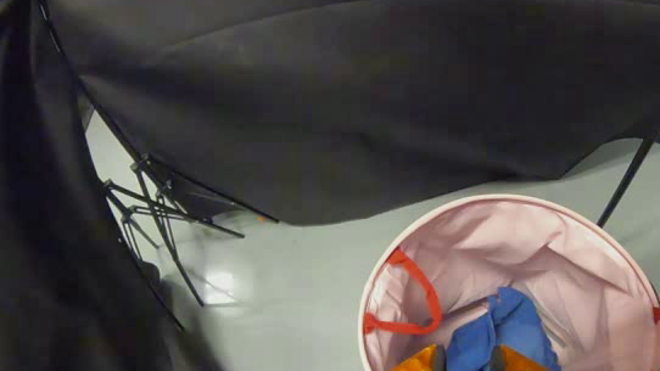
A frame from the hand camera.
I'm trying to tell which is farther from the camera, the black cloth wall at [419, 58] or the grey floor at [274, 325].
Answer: The grey floor is further.
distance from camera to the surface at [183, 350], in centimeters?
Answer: Approximately 66.8 cm.
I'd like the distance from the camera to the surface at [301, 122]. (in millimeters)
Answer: It's about 639 mm away.
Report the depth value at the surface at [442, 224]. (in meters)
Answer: Estimated at 0.425 m.
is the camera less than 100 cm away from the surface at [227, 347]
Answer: yes
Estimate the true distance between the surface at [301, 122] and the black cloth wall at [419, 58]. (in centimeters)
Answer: Approximately 22.1 cm.
